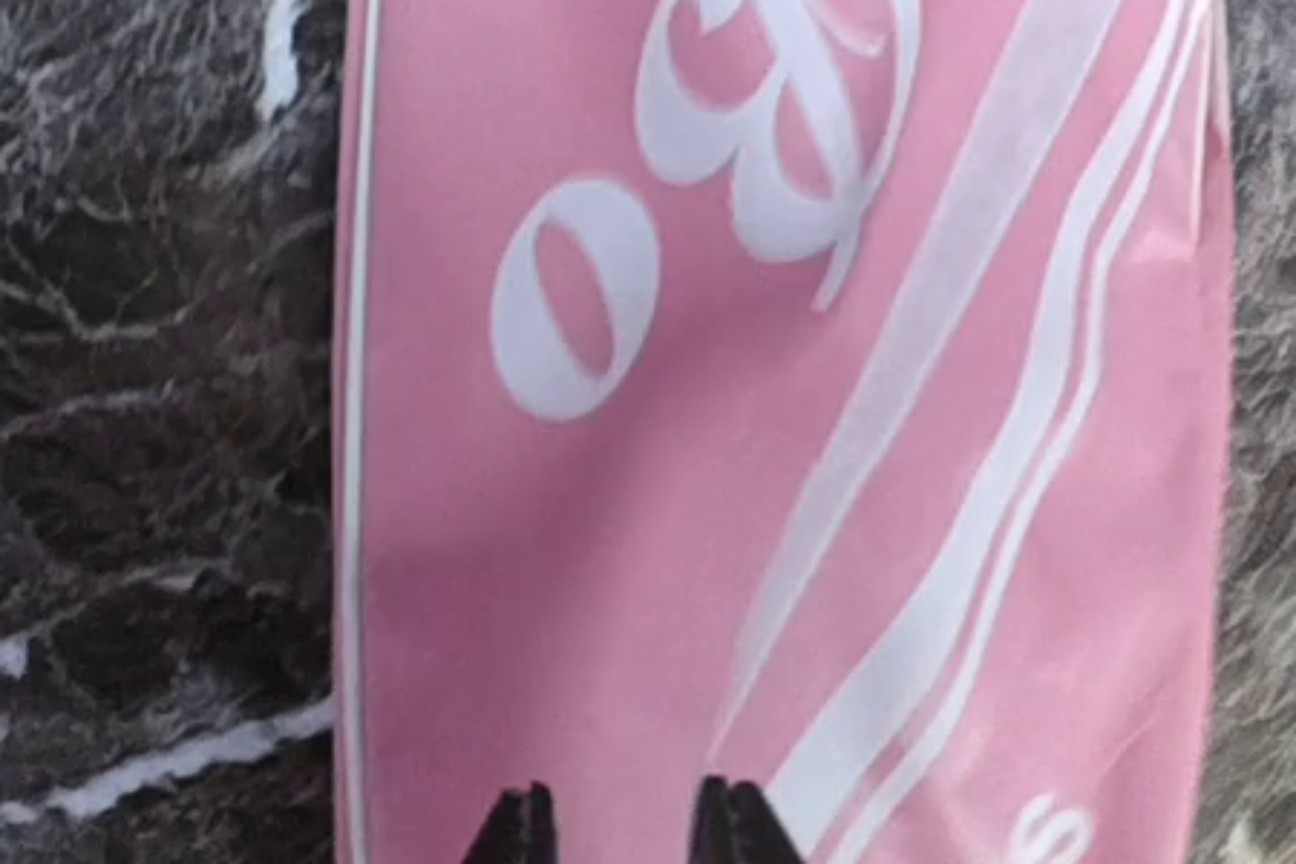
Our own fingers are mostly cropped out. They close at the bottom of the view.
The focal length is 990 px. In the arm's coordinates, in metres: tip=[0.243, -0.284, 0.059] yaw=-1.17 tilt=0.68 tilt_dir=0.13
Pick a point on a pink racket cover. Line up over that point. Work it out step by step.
Pink racket cover: pixel (787, 298)
Where the gripper would land: (572, 750)
Error right in the image: about 0.031 m
Error up in the image: about 0.064 m
Image right, in the arm's axes = (cos(yaw), sin(yaw)) = (cos(-1.17), sin(-1.17)) = (0.390, -0.921)
Image up, in the arm's axes = (-sin(yaw), cos(yaw)) = (0.921, 0.390)
Move = error right * image right + error up * image up = 0.031 * (0.390, -0.921) + 0.064 * (0.921, 0.390) = (0.071, -0.004) m
New position = tip + move = (0.243, -0.284) + (0.071, -0.004) = (0.314, -0.288) m
Distance to move = sqrt(0.071^2 + (-0.004)^2) = 0.071 m
Lined up already (within 0.02 m)? 0.071 >= 0.02, so no
